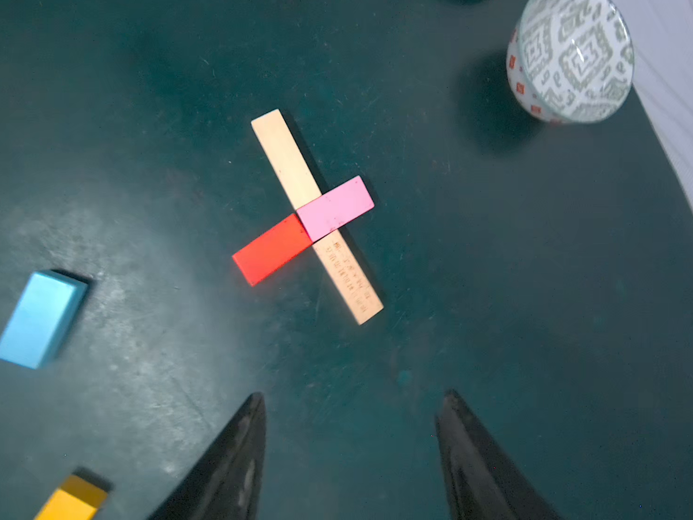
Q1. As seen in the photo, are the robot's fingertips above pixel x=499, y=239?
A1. no

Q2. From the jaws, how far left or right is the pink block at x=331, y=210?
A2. left by 0.5 in

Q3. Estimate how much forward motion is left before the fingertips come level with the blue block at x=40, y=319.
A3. 4.4 in

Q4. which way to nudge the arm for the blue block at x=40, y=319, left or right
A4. left

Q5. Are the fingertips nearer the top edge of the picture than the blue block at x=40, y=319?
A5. no

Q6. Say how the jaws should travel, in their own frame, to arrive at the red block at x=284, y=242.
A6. left by 2.0 in, down by 1.3 in, forward by 6.6 in

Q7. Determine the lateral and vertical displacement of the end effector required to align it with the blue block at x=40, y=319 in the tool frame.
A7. left by 8.6 in, down by 2.5 in

